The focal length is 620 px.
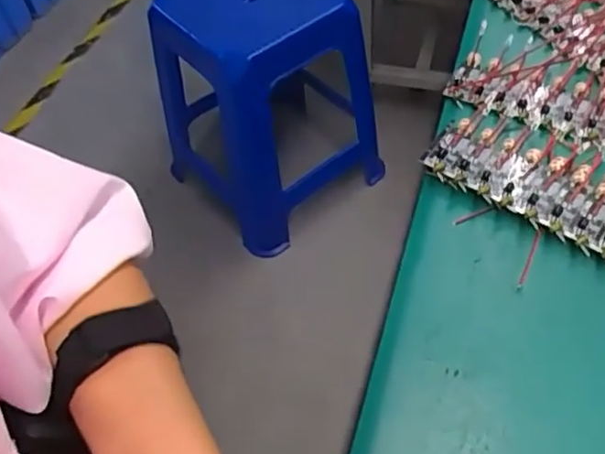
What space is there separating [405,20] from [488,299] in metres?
1.464

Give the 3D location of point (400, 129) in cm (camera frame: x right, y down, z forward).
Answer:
(24.2, -24.0, 152.5)

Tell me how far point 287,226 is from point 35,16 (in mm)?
1100

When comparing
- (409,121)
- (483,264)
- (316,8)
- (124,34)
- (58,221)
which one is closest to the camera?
(58,221)

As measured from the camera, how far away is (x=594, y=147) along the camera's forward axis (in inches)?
15.34

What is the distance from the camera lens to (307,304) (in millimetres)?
1291

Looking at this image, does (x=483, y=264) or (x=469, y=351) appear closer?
(x=469, y=351)

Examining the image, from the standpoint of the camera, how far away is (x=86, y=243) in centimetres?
32.1

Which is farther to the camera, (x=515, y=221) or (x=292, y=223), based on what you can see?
(x=292, y=223)

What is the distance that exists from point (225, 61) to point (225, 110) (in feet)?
0.405

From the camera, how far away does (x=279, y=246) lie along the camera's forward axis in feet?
4.250

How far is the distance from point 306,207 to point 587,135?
0.886m

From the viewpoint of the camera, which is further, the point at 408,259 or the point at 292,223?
the point at 292,223

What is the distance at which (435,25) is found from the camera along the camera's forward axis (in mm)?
1659

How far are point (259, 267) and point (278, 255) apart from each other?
0.052 m

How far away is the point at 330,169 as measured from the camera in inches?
50.38

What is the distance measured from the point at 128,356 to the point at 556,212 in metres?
0.249

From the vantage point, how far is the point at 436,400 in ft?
1.022

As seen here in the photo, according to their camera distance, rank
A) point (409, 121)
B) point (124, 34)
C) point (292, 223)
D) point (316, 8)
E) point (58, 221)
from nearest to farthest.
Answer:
point (58, 221)
point (316, 8)
point (292, 223)
point (409, 121)
point (124, 34)

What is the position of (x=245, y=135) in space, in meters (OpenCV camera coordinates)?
(-0.105, -0.171, 1.177)

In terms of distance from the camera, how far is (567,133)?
15.71 inches

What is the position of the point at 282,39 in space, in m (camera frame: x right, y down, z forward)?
(-0.032, -0.303, 1.016)

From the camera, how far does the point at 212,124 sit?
1369 millimetres
